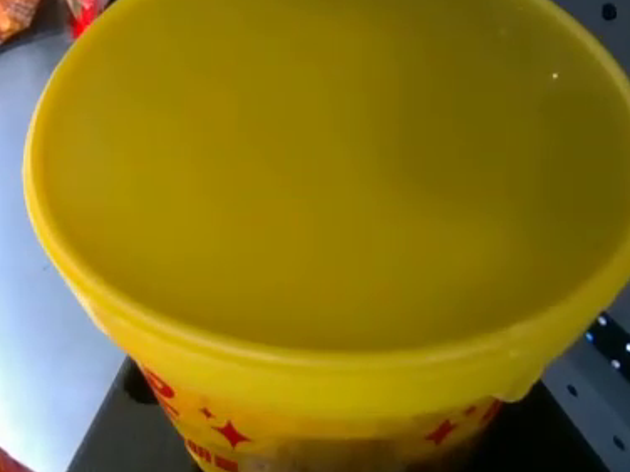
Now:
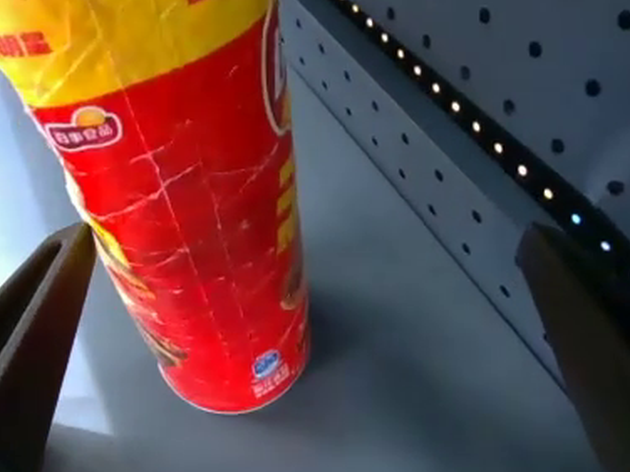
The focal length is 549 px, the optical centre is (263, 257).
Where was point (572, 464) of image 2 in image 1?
out of view
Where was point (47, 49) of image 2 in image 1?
moved
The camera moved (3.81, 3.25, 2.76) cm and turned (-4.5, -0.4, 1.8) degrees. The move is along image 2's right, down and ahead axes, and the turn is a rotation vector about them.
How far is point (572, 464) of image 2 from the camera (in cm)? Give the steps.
In image 1: out of view, so can't triangulate
Depth by eye ≈ 20.4 cm
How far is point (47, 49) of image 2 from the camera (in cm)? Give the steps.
In image 1: it moved, so can't triangulate
Depth by eye ≈ 8.8 cm
